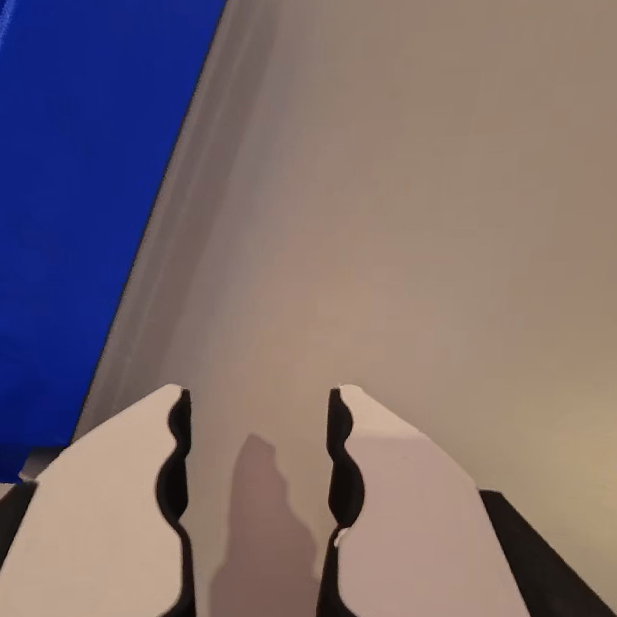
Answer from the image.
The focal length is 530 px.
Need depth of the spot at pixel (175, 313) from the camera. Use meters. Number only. 0.255
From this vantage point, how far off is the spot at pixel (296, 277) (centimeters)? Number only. 23.7
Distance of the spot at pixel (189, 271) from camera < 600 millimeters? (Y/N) Y
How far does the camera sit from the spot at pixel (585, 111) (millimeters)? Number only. 218
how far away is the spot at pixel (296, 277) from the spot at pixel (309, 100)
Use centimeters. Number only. 8.3
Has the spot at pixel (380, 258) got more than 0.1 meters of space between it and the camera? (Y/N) Y
